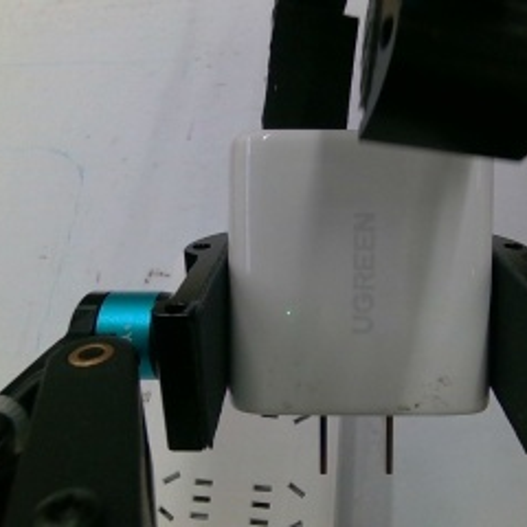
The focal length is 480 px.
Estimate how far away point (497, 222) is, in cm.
26.0
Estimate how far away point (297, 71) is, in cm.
12.8
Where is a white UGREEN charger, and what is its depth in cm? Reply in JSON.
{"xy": [359, 231], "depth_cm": 7.3}
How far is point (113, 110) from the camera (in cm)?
31.3
